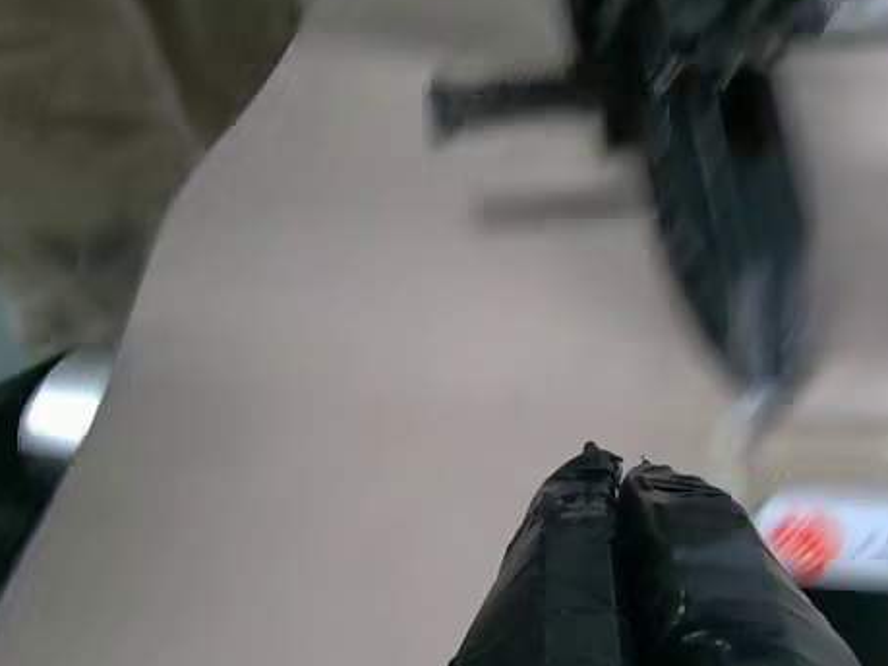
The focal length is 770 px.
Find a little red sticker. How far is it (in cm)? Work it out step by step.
Location: (805, 541)
Edge pixels: (783, 517), (829, 563)
Span in pixels = √((829 − 783)² + (563 − 517)²) = 65 px
Real span ≈ 1.2 cm
Distance = focal length × real span ÷ span in pixels = 770 × 1.2 ÷ 65 = 14.2 cm
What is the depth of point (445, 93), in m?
0.198
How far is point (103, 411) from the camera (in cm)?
18.5
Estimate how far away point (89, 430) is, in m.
0.183
